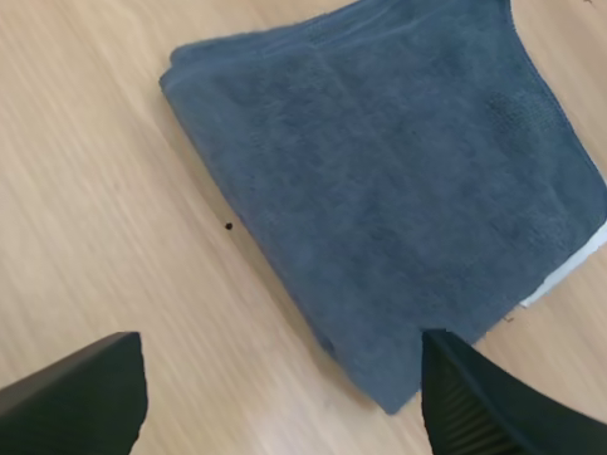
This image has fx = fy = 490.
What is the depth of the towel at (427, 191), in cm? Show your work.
Actual size ≈ 17.2 cm
Edge pixels: (321, 16), (503, 316)
Size in pixels = √((503 − 321)² + (316 − 16)²) = 351 px
Depth = focal length × actual size / size in pixels = 490 × 17.2 / 351 = 24.0 cm
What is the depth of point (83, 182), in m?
0.193
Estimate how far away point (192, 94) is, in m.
0.205
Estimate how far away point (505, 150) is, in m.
0.260
